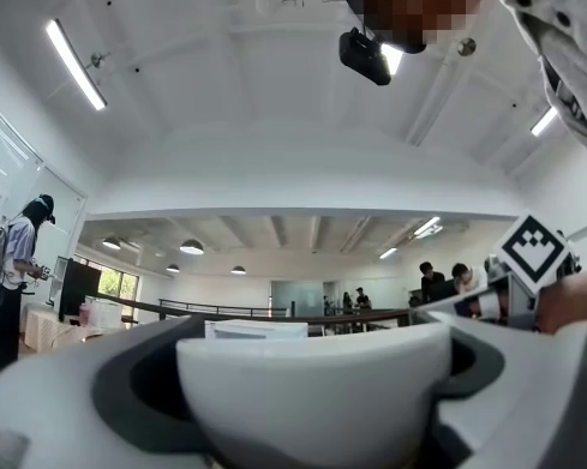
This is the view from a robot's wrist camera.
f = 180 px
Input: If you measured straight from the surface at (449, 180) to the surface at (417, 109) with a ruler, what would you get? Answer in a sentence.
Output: Taking depth into account, the surface at (449, 180) and the surface at (417, 109) are 3.9 feet apart.
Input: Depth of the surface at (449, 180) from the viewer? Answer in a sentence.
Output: The distance from the camera to the surface at (449, 180) is 6.8 feet.
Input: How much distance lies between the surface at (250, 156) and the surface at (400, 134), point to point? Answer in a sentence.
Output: The direct distance between the surface at (250, 156) and the surface at (400, 134) works out to 7.8 feet.
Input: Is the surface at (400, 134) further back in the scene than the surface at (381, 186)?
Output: yes
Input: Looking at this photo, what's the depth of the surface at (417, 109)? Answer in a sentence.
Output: The z-distance from the camera to the surface at (417, 109) is 6.6 feet.
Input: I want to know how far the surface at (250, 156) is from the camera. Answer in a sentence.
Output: The camera is separated from the surface at (250, 156) by 7.5 feet.
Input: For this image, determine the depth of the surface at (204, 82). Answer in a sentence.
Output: The picture puts the surface at (204, 82) at a depth of 6.3 feet.
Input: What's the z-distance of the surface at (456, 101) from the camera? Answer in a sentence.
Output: In this image, the depth of the surface at (456, 101) is roughly 5.5 feet.
